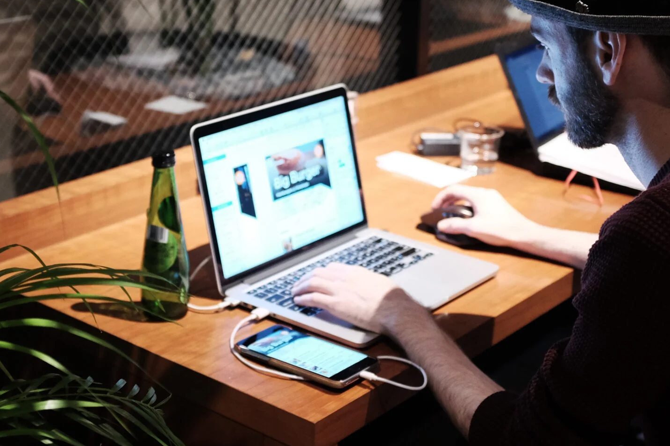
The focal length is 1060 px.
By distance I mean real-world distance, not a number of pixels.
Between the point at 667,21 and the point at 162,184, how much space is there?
0.73 m

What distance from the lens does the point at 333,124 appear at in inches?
73.5

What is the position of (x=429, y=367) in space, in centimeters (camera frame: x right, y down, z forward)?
(13, 19, 143)

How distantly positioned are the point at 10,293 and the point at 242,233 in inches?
21.8

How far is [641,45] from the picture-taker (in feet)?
4.33

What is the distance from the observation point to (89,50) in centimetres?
203

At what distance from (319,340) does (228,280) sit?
0.20 m

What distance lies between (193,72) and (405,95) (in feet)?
1.98

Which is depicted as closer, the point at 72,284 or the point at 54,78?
the point at 72,284

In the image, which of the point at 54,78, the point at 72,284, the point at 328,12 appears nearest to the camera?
the point at 72,284

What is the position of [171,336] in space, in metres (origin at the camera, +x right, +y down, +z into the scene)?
(-0.24, 0.17, 1.56)

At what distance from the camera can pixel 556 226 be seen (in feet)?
6.63

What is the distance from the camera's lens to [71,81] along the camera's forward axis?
202 cm

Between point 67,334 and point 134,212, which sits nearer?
point 67,334

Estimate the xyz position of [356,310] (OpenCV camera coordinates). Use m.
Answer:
(0.03, 0.13, 1.54)

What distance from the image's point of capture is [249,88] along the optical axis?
94.4 inches

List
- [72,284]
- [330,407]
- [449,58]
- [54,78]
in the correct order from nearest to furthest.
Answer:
[72,284] → [330,407] → [54,78] → [449,58]

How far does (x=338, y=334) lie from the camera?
5.09 ft

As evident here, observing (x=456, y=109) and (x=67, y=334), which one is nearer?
(x=67, y=334)

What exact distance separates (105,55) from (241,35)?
1.22ft

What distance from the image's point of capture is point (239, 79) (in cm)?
236

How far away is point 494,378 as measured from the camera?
265cm

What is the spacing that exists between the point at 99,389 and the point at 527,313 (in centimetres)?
70
